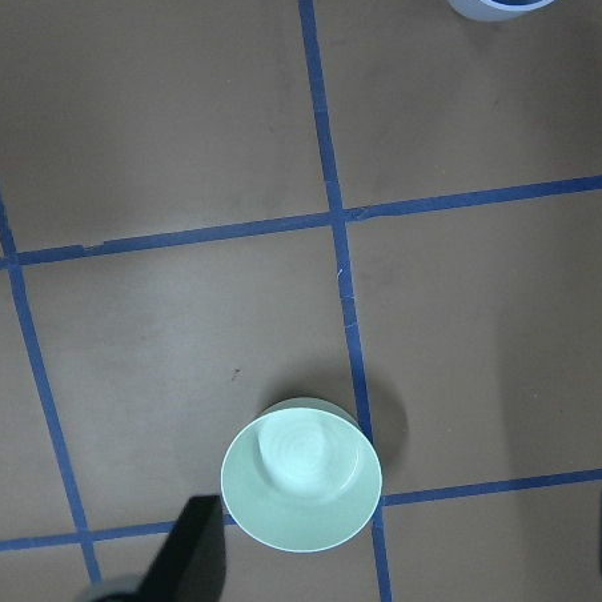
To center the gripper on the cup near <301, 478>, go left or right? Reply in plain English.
From the hand's current position, the cup near <301, 478> is to the left.
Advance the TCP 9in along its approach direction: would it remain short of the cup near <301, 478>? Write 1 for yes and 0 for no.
1
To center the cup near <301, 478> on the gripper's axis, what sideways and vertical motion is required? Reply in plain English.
Aligning the claw with the cup near <301, 478> in gripper coordinates takes 2.5in to the left and 5.5in down.
